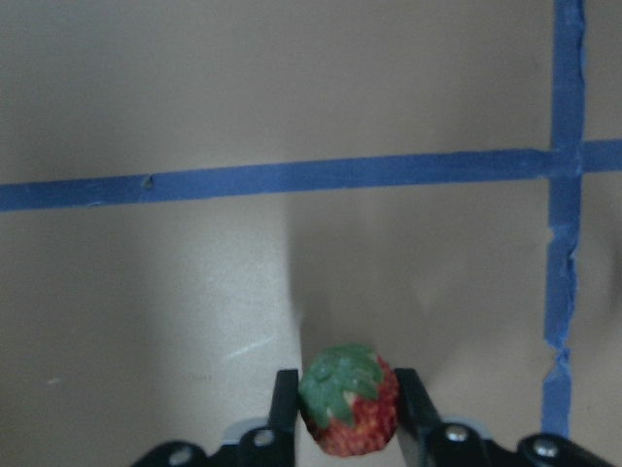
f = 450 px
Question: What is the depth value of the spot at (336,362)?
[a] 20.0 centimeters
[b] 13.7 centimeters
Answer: [b]

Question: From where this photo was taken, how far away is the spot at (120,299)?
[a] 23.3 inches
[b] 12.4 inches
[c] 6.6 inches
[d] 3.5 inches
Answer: [c]

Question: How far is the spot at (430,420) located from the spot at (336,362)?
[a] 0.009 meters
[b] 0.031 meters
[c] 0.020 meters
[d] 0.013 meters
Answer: [b]

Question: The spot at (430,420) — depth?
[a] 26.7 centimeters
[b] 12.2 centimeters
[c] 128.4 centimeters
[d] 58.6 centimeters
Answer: [b]

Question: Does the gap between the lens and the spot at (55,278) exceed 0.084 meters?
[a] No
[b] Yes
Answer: [b]

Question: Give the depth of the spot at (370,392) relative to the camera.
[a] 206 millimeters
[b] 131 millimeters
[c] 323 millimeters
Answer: [b]

